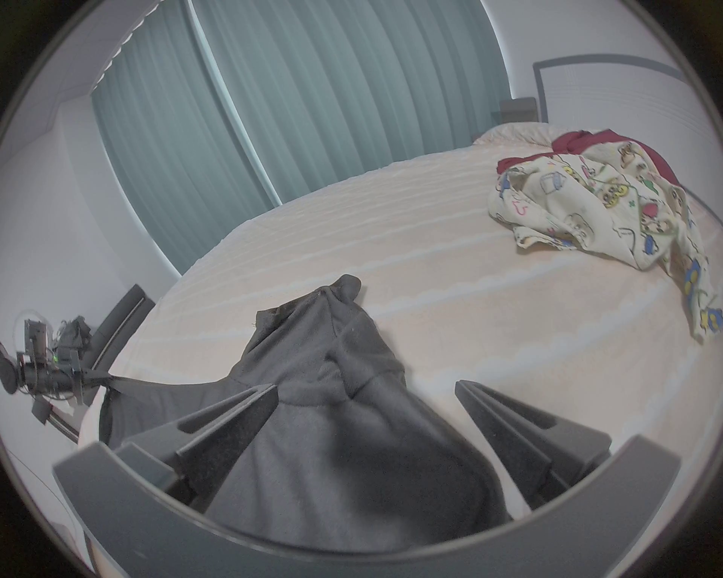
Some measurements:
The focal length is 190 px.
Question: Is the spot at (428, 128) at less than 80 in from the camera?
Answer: Yes.

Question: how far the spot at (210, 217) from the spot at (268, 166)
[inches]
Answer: 28 in.

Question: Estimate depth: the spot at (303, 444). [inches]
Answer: 4 in.

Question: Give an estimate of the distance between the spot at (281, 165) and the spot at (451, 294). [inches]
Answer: 56 in.

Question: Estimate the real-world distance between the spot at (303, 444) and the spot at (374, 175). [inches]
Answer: 35 in.

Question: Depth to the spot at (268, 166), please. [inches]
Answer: 44 in.

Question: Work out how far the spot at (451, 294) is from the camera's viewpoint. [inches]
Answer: 7 in.

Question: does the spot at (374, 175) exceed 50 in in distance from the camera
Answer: No.

